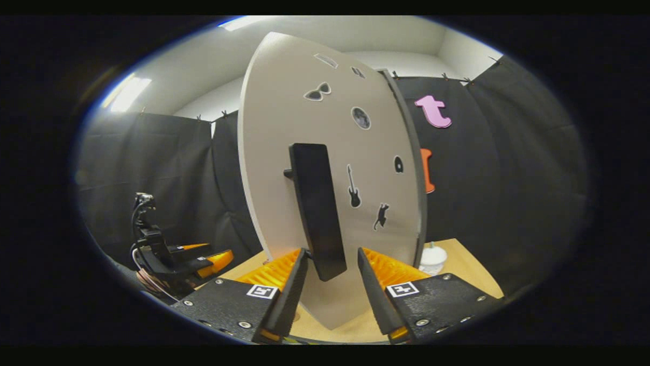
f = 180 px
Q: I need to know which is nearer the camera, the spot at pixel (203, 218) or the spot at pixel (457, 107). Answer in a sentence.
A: The spot at pixel (457, 107) is in front.
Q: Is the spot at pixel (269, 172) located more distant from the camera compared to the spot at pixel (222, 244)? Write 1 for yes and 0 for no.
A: 0
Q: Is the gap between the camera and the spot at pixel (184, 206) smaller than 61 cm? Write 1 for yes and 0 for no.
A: 0
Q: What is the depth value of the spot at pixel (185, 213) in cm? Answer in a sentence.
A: It's 97.5 cm away.
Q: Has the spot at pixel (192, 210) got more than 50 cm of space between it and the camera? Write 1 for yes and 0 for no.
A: 1
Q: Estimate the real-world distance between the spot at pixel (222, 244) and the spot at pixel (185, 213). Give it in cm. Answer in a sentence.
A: They're about 38.7 cm apart.
